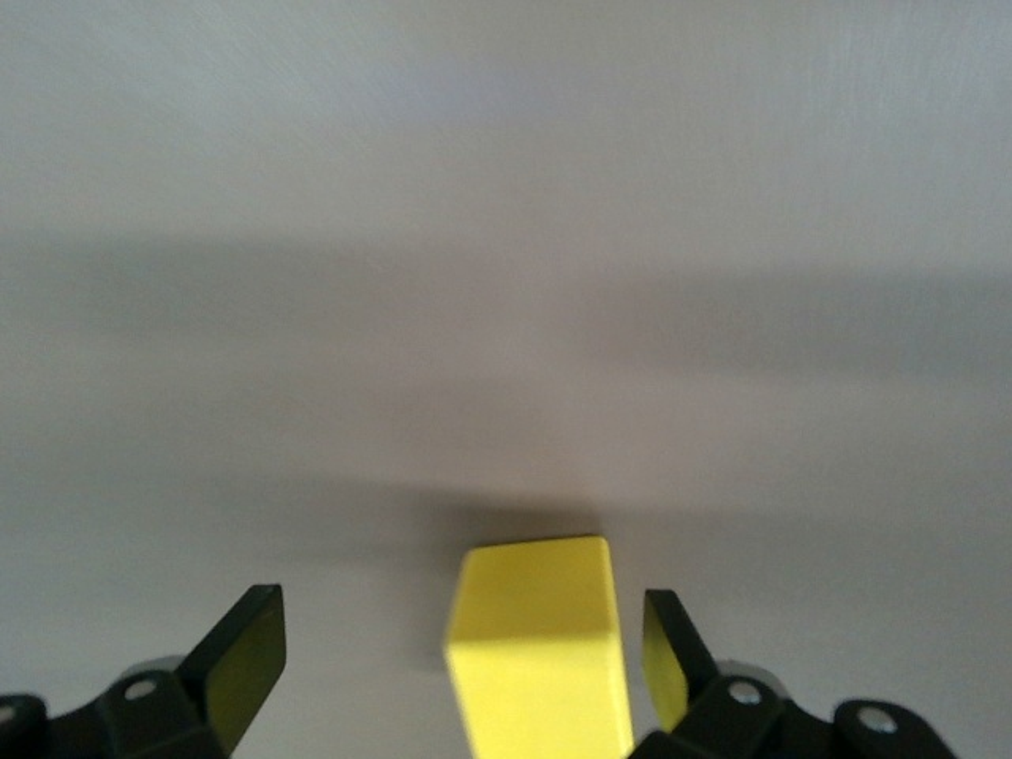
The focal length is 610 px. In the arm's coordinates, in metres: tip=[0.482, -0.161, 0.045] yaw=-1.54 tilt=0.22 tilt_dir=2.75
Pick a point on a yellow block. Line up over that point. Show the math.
Yellow block: at (539, 645)
Spot straight below the gripper: (490, 507)
Gap right in the image ~ 0.019 m
Gap up in the image ~ -0.016 m
Image right, in the arm's axes = (cos(yaw), sin(yaw)) = (cos(-1.54), sin(-1.54)) = (0.031, -1.000)
Image up, in the arm's axes = (-sin(yaw), cos(yaw)) = (1.000, 0.031)
Move = gap right * image right + gap up * image up = 0.019 * (0.031, -1.000) + (-0.016) * (1.000, 0.031) = (-0.015, -0.019) m
Goal = tip + move = (0.482, -0.161) + (-0.015, -0.019) = (0.467, -0.180) m
Length of the move = sqrt((-0.015)**2 + (-0.019)**2) = 0.024 m
Lined up already (within 0.02 m)? 0.024 >= 0.02, so no
